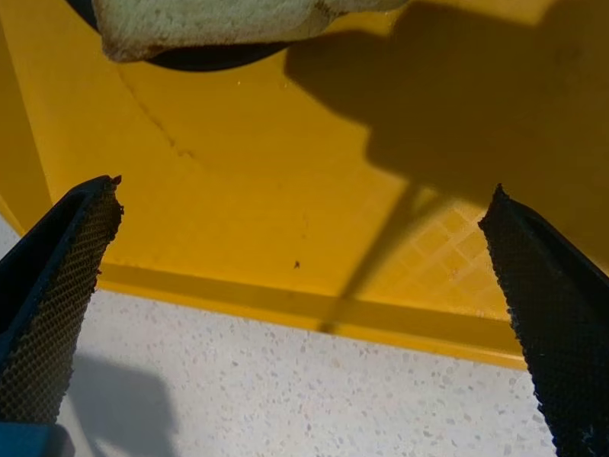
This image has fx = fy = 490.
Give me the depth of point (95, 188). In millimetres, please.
Approximately 108 mm
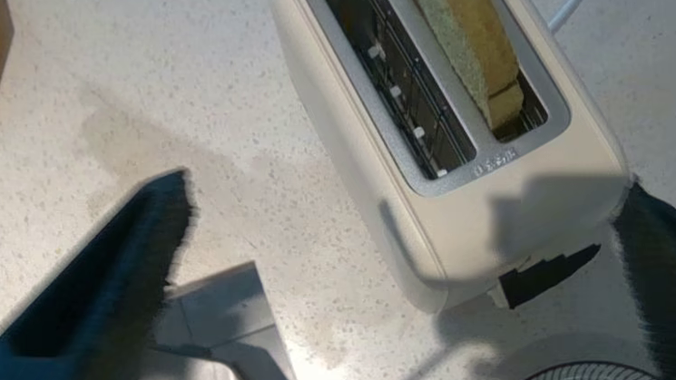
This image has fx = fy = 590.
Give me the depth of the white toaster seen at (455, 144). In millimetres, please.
Approximately 295 mm
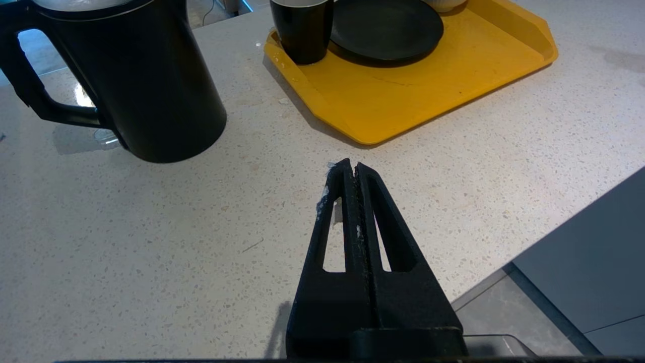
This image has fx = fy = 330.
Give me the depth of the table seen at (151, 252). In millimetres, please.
Approximately 347 mm
